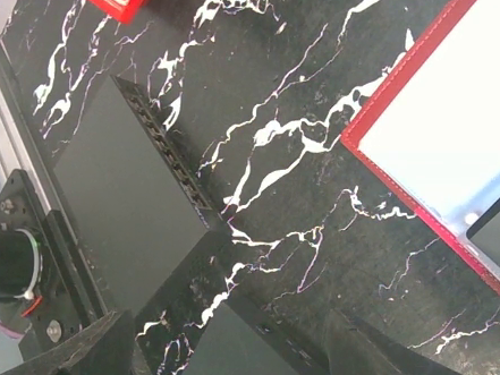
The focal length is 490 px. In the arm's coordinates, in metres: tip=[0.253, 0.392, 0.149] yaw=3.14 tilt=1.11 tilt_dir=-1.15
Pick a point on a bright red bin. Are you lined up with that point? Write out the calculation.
Bright red bin: at (119, 3)
Going straight down, the gripper lands at: (394, 308)
Gap right in the image ≈ -0.172 m
Gap up in the image ≈ 0.212 m
Image right, in the arm's axes = (cos(yaw), sin(yaw)) = (cos(3.14), sin(3.14)) = (-1.000, 0.002)
Image up, in the arm's axes = (-sin(yaw), cos(yaw)) = (-0.002, -1.000)
Move = gap right × image right + gap up × image up = -0.172 × (-1.000, 0.002) + 0.212 × (-0.002, -1.000) = (0.172, -0.212) m
Target = tip + move = (0.253, 0.392) + (0.172, -0.212) = (0.425, 0.180) m
Length of the move = √(0.172² + (-0.212)²) = 0.273 m
Lined up (within 0.02 m)? 0.273 ≥ 0.02, so no
